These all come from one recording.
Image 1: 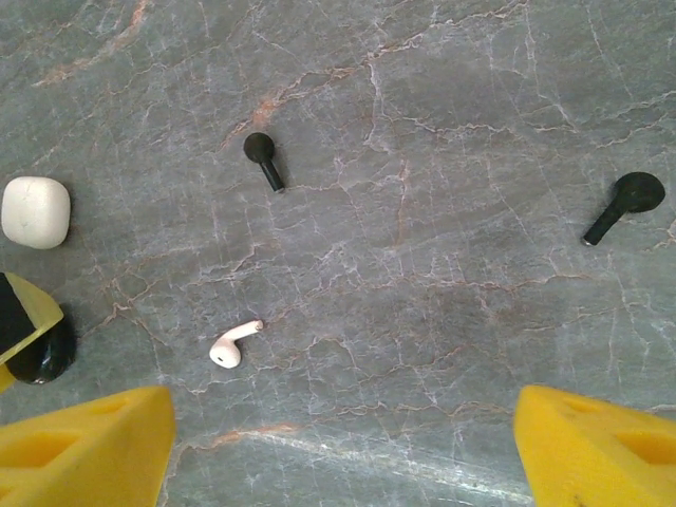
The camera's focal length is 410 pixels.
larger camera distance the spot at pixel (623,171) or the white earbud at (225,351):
the white earbud at (225,351)
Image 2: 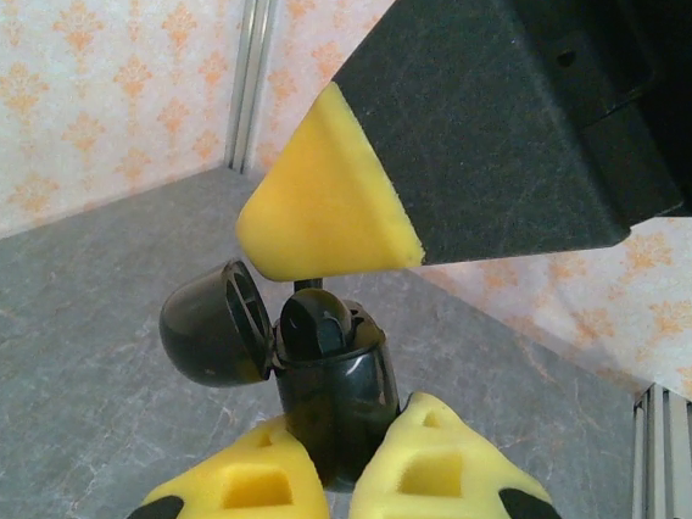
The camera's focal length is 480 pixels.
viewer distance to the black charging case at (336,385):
74mm
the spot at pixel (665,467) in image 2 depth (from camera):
531mm
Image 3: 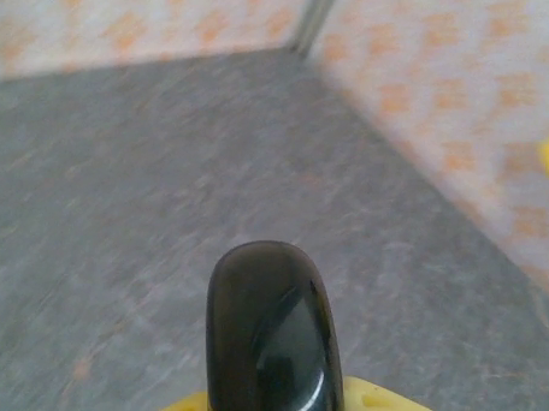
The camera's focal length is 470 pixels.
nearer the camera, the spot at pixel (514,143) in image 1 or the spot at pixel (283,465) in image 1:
the spot at pixel (514,143) in image 1
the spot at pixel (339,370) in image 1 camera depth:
205mm
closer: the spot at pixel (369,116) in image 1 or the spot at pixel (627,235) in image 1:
the spot at pixel (627,235) in image 1
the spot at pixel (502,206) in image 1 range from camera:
180mm
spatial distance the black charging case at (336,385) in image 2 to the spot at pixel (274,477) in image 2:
16mm
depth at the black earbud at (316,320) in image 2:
77mm
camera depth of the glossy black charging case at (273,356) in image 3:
63mm
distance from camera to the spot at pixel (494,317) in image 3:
572mm
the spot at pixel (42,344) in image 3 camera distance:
352mm
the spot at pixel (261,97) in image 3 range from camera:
702mm
